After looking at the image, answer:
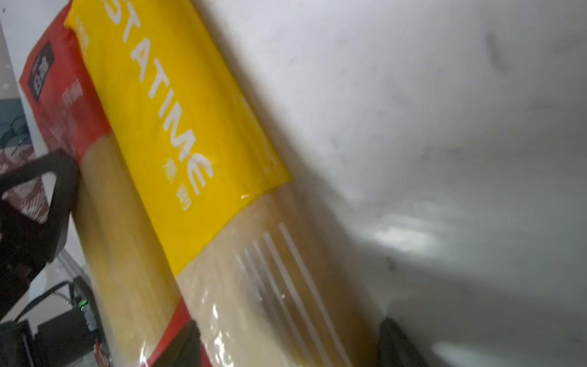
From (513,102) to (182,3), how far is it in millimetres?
115

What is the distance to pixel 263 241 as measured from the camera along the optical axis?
9.9cm

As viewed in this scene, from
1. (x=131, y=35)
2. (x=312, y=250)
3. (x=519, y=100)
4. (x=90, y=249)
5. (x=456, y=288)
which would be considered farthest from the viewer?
(x=90, y=249)

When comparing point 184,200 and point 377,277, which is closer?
point 377,277

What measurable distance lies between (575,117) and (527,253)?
28 mm

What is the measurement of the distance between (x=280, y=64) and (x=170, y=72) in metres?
0.04

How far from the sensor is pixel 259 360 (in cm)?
10.3

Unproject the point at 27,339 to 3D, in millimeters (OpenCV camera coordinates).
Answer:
(-326, 178, 382)

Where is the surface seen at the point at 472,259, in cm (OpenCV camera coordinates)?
(4.3, 1.7, 7.5)

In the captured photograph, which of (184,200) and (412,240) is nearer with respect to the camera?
(412,240)

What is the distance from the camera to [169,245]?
0.419 feet

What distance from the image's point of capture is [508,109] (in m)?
0.06

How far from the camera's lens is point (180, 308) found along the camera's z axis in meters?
0.15

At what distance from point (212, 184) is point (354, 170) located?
4.9cm

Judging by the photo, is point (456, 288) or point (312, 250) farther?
point (312, 250)

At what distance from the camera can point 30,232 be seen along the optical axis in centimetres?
20.4

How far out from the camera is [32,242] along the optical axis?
0.21 m

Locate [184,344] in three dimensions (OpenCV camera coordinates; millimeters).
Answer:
(-29, 40, 84)

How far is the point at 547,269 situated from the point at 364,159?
4.6 cm

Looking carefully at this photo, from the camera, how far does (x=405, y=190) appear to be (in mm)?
82

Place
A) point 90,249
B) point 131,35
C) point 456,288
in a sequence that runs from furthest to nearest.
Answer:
point 90,249
point 131,35
point 456,288

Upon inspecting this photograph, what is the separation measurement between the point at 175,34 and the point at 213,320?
3.95 inches

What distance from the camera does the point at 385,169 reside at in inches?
3.30
